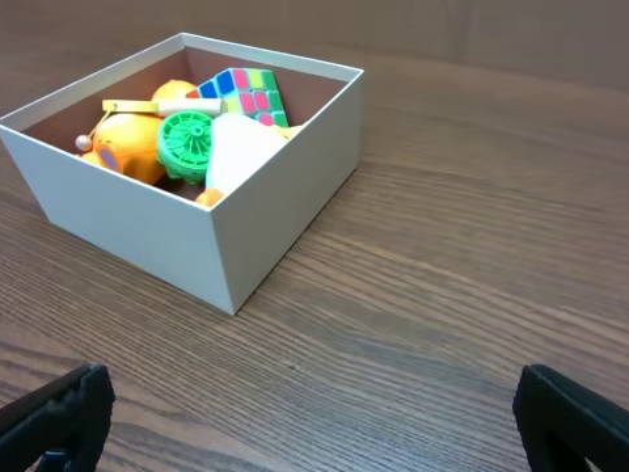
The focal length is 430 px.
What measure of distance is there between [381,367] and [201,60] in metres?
0.32

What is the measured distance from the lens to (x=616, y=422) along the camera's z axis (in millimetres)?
66

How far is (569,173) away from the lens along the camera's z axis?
0.39m

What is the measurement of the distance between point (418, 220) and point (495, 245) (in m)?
0.06

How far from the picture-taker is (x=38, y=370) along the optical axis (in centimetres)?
24.8

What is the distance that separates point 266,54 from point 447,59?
0.30m

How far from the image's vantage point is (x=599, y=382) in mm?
245

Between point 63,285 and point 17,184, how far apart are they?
0.15 meters

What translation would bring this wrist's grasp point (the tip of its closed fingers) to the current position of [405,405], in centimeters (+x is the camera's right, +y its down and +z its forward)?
(5.2, 5.9, 14.0)

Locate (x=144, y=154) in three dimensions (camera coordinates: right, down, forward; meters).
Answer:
(-0.127, -0.061, 0.315)

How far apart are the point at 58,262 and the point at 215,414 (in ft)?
0.58

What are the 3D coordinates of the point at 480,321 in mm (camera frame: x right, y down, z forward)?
(107, 55, 275)

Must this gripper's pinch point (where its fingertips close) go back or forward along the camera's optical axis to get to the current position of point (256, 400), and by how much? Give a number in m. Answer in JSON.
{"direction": "forward", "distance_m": 0.142}

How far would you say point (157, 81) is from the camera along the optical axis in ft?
1.25

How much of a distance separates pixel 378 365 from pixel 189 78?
12.70 inches

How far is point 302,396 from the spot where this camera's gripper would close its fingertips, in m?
0.15

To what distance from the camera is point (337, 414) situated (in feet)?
0.76

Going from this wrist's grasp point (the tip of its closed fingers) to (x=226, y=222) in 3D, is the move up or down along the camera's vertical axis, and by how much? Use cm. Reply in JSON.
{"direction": "up", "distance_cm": 4.2}

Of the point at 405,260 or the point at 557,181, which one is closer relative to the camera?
the point at 405,260

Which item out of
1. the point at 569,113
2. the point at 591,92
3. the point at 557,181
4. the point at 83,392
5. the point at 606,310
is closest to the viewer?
the point at 83,392

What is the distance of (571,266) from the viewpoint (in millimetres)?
310

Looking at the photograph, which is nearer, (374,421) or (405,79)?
(374,421)

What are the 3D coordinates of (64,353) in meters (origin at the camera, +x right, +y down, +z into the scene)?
(-0.153, 0.072, 0.257)

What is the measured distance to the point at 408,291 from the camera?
29.3 centimetres

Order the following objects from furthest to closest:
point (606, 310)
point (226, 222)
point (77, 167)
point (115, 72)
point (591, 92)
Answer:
point (591, 92) > point (115, 72) > point (606, 310) > point (77, 167) > point (226, 222)

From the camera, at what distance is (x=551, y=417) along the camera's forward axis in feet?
0.27
